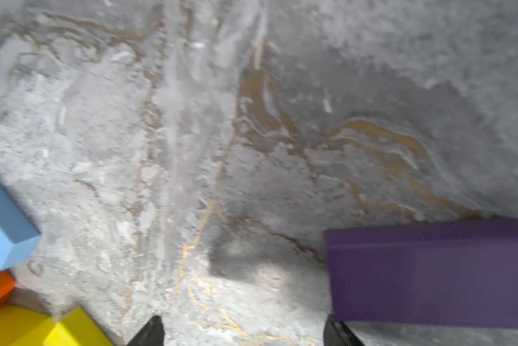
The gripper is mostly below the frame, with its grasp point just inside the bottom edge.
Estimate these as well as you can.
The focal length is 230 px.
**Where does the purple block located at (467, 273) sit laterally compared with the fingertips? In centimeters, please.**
6.8 cm to the right, approximately.

